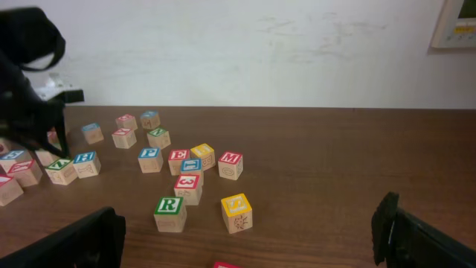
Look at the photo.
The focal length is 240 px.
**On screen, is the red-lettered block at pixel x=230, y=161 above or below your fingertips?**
Above.

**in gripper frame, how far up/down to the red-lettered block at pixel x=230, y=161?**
Down by 4.8 inches.

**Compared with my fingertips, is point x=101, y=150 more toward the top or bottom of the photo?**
Top.

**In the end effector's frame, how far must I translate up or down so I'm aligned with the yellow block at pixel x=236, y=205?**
Down by 5.1 inches.

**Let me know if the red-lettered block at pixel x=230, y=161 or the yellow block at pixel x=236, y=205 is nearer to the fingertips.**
The yellow block.

